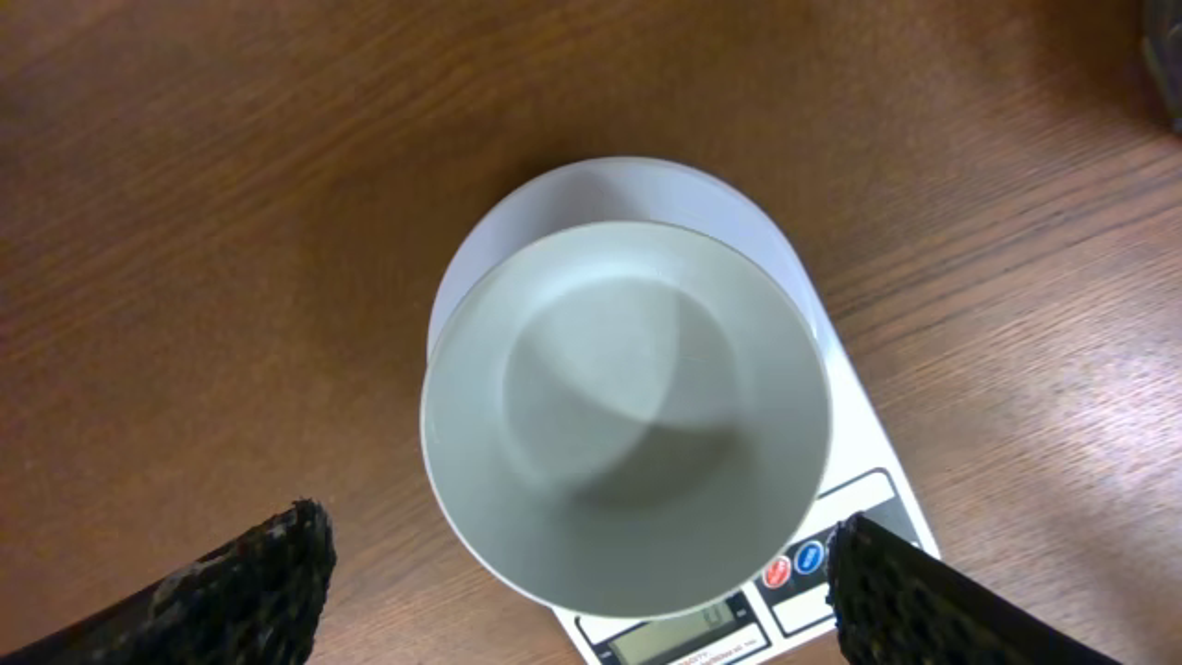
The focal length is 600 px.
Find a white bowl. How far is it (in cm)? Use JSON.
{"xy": [625, 423], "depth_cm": 22.0}
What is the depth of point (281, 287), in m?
0.262
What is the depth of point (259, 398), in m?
0.269
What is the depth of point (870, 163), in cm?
24.4
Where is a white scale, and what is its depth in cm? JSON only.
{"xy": [617, 187], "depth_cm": 21.2}
